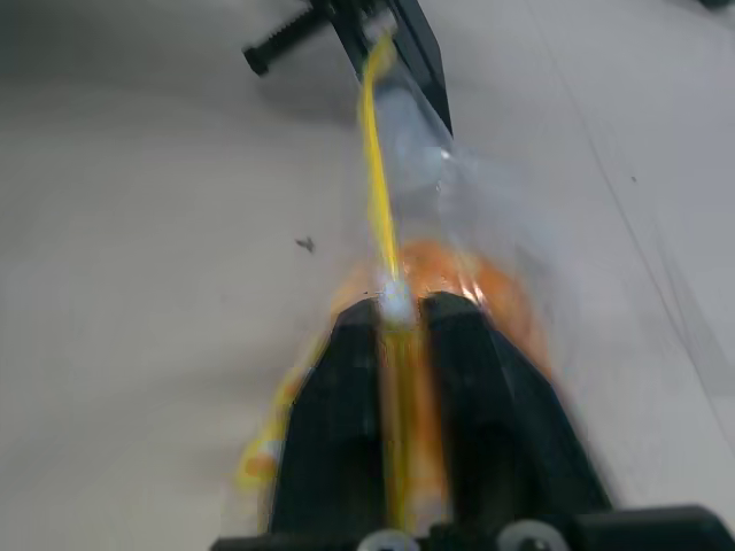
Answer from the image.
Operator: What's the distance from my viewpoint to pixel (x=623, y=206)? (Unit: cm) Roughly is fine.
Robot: The camera is 29 cm from pixel (x=623, y=206).
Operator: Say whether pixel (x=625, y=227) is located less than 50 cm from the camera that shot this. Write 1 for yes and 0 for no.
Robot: 1
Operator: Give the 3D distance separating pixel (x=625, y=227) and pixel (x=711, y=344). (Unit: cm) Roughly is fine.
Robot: 8 cm
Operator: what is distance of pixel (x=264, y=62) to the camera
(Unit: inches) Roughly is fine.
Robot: The camera is 9 in from pixel (x=264, y=62).
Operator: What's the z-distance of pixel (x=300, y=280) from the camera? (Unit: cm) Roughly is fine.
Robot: About 19 cm from the camera.
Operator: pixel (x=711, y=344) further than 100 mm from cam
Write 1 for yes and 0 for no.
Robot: 1
